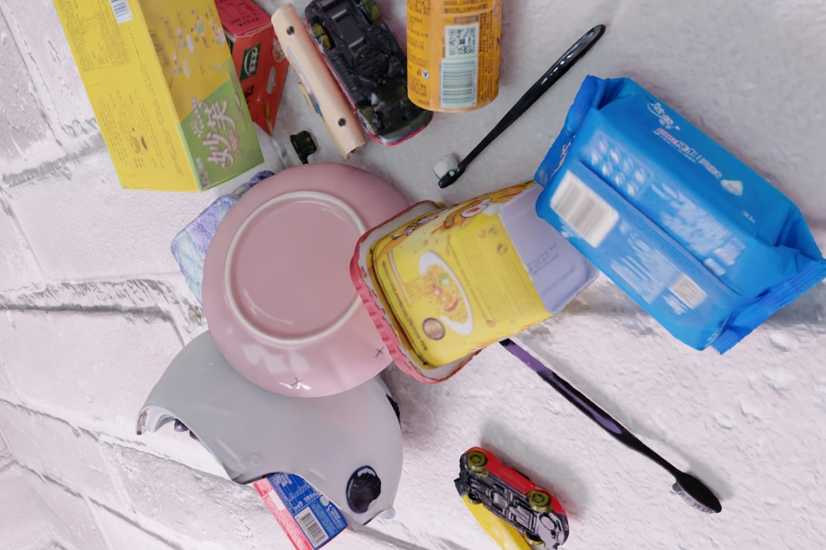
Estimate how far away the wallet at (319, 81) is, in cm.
65.3
